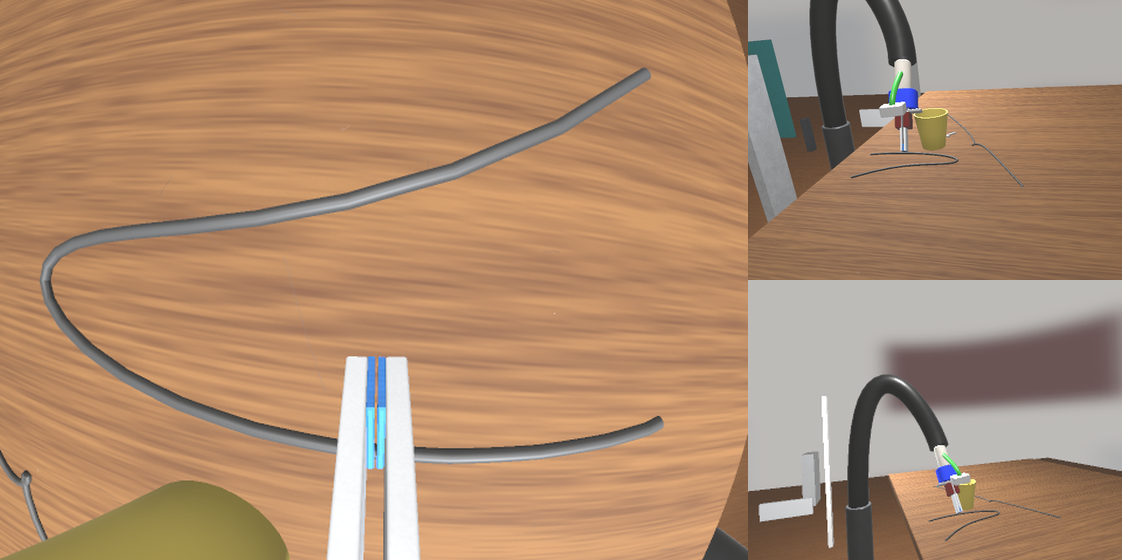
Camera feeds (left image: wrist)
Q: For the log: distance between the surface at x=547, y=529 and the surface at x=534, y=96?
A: 14.6 cm.
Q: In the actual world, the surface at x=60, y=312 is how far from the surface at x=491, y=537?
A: 17.5 cm.
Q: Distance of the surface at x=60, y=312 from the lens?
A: 11.8 cm.
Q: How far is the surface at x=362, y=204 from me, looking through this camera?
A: 11.3 cm.
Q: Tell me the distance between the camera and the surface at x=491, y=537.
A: 11.2 cm.
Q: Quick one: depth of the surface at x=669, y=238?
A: 11.0 cm.
